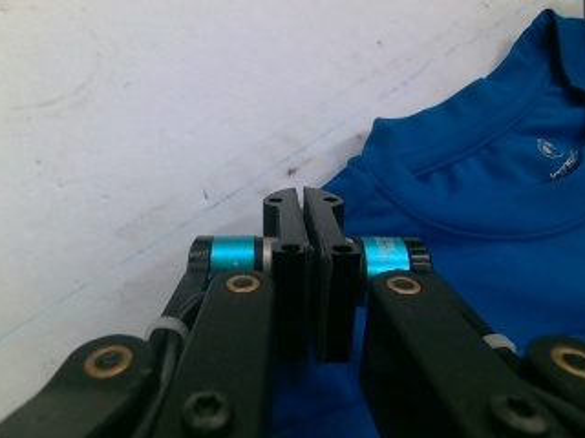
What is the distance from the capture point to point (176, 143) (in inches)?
5.11

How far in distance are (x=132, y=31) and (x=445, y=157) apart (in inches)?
5.01

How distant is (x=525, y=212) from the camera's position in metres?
0.142

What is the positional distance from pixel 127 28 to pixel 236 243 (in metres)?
0.114

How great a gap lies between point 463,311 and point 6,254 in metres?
0.111

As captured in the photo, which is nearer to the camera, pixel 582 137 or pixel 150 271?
pixel 150 271

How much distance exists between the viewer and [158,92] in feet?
0.453

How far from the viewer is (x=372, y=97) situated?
0.160 meters

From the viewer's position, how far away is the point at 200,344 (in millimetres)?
58

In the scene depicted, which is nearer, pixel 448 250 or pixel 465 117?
pixel 448 250

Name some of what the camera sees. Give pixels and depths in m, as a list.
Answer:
- blue T-shirt (520,227): 0.139 m

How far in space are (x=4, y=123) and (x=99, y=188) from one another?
0.039m

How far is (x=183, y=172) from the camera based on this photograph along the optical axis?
12.5 centimetres

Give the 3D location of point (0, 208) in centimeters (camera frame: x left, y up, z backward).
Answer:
(8.3, 0.3, -10.6)

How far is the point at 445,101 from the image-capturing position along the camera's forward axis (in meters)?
0.168

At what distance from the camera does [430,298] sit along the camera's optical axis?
7.2cm

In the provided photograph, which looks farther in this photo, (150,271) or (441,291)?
(150,271)

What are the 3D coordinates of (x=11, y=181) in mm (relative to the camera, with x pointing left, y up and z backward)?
(83, 11, -111)
